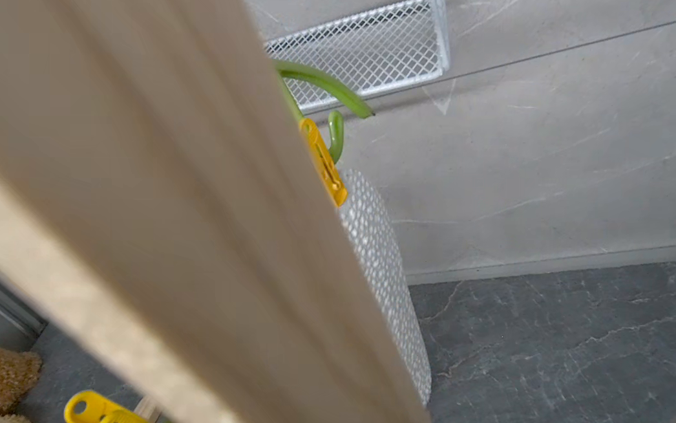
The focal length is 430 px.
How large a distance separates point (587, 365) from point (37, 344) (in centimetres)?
76.9

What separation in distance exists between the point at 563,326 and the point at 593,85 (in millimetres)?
220

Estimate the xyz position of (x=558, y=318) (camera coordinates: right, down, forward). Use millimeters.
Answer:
(227, 103, 434)

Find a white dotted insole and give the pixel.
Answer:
(384,282)

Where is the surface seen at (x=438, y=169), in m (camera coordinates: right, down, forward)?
(0.102, -0.039, 0.436)

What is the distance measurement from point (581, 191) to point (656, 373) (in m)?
0.16

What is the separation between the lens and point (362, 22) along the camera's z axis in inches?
13.89

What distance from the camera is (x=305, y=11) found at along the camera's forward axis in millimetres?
362

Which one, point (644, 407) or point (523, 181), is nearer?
point (644, 407)

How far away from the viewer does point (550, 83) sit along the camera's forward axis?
0.36 m

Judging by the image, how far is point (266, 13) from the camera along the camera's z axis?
1.216 feet

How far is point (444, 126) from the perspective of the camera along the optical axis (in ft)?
1.33

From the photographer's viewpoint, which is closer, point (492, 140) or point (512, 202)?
point (492, 140)

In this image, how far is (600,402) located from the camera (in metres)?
0.37

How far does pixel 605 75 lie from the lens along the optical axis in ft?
1.14

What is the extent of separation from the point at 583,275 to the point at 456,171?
0.591 feet

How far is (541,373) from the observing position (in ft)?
1.32
